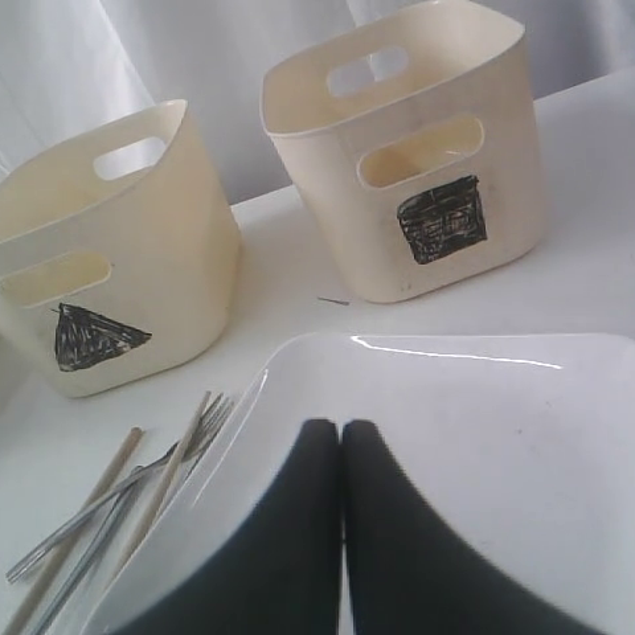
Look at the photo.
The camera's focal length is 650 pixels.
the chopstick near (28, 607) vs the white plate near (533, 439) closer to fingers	the white plate
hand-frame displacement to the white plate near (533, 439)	right 0.100 m, down 0.107 m and forward 0.175 m
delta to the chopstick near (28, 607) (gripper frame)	left 0.163 m, down 0.212 m and forward 0.176 m
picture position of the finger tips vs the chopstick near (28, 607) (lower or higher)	higher
